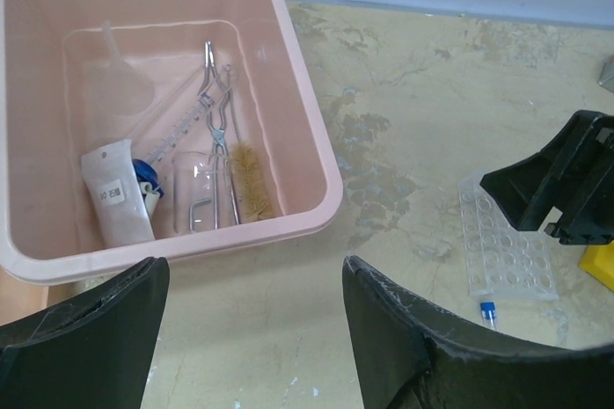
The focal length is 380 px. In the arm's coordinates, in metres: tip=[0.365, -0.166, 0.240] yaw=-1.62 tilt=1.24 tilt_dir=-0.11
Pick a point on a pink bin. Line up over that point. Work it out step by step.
Pink bin: at (47, 46)
Where the gripper would land: (227, 321)
Gap right in the image: about -0.173 m
Gap up in the image: about 0.220 m
Image right, in the arm's axes = (cos(yaw), sin(yaw)) = (cos(-1.62), sin(-1.62)) = (-0.049, -0.999)
Image up, in the arm's axes = (-sin(yaw), cos(yaw)) = (0.999, -0.049)
Move = gap right * image right + gap up * image up = -0.173 * (-0.049, -0.999) + 0.220 * (0.999, -0.049) = (0.228, 0.162) m
Target = tip + move = (0.365, -0.166) + (0.228, 0.162) = (0.593, -0.004) m
Distance to move = sqrt(0.228^2 + 0.162^2) = 0.280 m
Lined up already (within 0.02 m)? 0.280 >= 0.02, so no
